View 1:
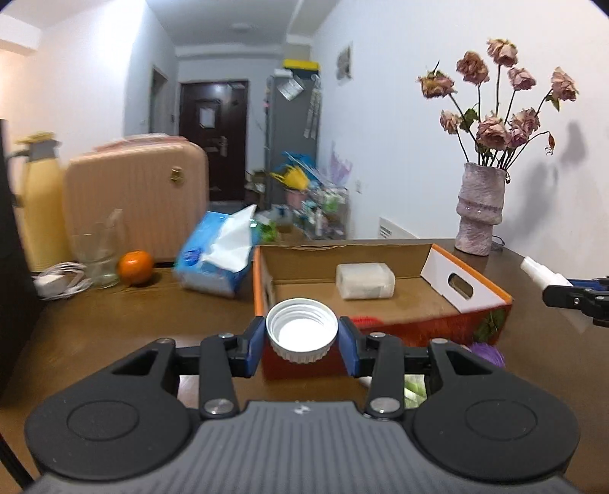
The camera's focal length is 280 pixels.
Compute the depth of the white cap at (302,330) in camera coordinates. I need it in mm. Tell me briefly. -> Close to 154 mm.
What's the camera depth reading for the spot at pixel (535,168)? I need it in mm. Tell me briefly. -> About 604 mm.
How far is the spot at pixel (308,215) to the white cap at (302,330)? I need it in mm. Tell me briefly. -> Just about 2271 mm.
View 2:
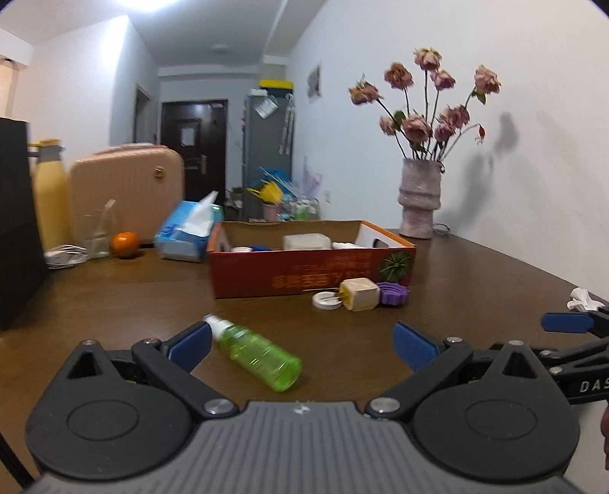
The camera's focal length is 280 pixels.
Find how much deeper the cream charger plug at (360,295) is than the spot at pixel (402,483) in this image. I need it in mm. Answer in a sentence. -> My estimate is 335 mm.
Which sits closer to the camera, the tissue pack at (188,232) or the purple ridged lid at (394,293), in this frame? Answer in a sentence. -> That's the purple ridged lid.
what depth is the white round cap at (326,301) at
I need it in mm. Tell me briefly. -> Somewhere near 388 mm.
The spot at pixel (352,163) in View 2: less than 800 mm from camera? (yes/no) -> No
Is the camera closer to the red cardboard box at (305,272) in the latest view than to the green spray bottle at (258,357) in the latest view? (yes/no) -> No
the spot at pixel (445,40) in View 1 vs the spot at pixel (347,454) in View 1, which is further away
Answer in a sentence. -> My answer is the spot at pixel (445,40) in View 1.
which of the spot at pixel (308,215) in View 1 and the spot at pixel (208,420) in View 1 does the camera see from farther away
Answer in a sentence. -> I think the spot at pixel (308,215) in View 1.
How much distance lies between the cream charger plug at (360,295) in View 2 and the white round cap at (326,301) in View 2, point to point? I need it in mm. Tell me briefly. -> ~49 mm
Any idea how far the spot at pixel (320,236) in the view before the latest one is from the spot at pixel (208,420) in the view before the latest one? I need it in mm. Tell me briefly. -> Around 2181 mm, point to point.
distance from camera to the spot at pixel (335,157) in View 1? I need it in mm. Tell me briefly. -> 2415 mm, roughly.
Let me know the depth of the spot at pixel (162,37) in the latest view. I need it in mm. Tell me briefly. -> About 2491 mm from the camera.
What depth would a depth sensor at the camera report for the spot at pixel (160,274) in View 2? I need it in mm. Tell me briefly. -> Close to 472 mm.
